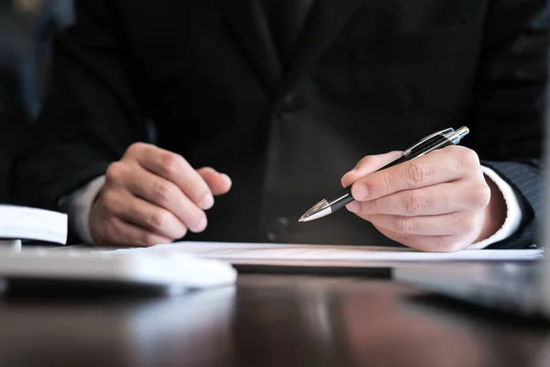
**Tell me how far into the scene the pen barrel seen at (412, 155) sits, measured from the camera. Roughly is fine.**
65 centimetres

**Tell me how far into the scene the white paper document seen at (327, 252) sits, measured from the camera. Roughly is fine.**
57 centimetres

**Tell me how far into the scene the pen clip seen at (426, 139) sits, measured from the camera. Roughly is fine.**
66 centimetres

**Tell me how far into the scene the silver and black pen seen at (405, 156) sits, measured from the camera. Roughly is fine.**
64 centimetres

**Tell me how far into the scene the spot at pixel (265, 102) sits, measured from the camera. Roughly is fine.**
86 centimetres

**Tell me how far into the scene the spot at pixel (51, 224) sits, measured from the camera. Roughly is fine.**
56 centimetres

